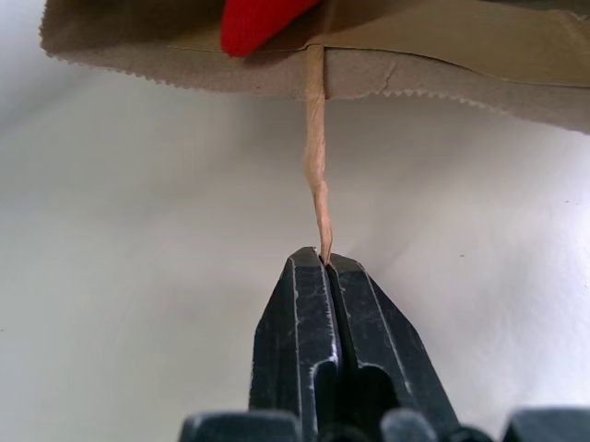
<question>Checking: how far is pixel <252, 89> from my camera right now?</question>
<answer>I'd say 11.0 centimetres.</answer>
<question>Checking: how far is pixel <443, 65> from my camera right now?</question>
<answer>I'd say 9.3 centimetres.</answer>
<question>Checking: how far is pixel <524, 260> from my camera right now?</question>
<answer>I'd say 10.8 centimetres.</answer>
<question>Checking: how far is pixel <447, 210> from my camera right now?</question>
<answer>I'd say 11.5 centimetres.</answer>
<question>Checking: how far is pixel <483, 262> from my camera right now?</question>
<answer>I'd say 10.9 centimetres.</answer>
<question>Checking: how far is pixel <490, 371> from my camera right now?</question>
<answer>I'd say 9.7 centimetres.</answer>
